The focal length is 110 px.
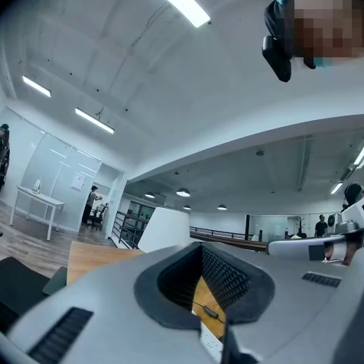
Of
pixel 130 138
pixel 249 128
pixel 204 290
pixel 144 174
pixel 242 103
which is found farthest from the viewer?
pixel 130 138

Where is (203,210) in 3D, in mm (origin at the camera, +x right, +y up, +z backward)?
(1135, -1495, -5943)

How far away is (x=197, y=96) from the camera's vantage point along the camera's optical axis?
2.314 m

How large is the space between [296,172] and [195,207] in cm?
495.8

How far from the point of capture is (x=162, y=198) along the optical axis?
21.302 ft

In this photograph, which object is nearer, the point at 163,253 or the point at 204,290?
the point at 163,253

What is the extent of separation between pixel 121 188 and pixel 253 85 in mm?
4716

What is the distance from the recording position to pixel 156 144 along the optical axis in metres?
3.502

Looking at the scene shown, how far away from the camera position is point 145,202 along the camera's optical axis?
20.835ft

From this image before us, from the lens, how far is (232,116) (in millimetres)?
1555

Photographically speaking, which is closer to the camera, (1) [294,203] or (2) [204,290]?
(2) [204,290]

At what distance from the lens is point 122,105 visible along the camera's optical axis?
293.6cm

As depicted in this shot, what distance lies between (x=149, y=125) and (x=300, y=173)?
544.1 centimetres

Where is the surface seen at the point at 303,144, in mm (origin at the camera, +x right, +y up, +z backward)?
(3014, 1003, -1895)

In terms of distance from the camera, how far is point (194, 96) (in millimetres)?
2337

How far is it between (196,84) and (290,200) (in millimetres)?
5700

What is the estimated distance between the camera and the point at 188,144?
2108 mm

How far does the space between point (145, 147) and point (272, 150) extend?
13.691ft

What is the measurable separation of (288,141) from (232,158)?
1600 millimetres

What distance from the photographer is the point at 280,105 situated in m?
0.984

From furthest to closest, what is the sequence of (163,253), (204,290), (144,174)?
(144,174)
(204,290)
(163,253)

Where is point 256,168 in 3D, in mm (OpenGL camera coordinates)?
(2436, 465, -3293)

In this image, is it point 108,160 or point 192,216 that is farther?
point 192,216
